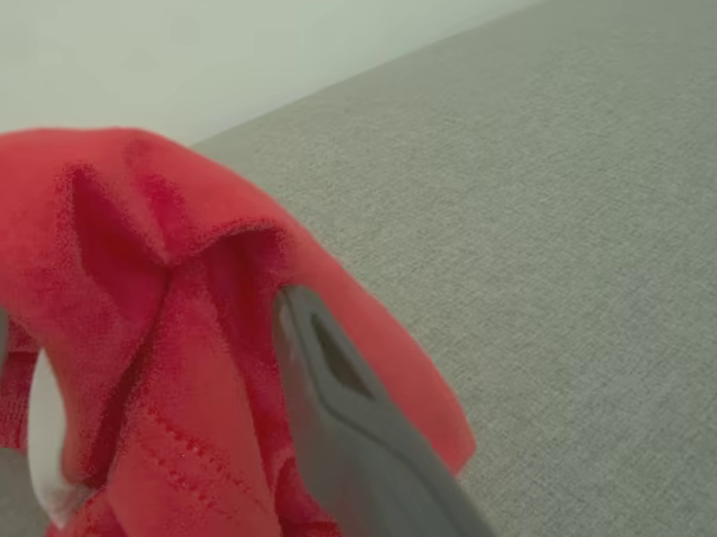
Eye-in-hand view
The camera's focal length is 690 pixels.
Distance between the spot at 18,79 and the spot at 332,21 please
[inches] A rough figure will do. Number only. 10
Estimate the distance that separates the spot at 25,85 and the spot at 305,63. [inches] A rough figure will do. Number only. 9
I'm trying to tell which is farther from the camera, the spot at 107,14 or the spot at 305,63. spot at 305,63
